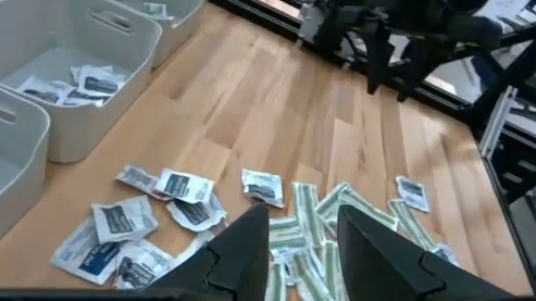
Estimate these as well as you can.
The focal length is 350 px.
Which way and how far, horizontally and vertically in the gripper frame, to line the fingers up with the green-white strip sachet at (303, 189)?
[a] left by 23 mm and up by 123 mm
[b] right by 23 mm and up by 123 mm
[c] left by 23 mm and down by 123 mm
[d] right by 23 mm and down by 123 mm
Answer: d
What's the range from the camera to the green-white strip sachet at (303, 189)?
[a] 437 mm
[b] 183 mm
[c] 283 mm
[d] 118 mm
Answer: a
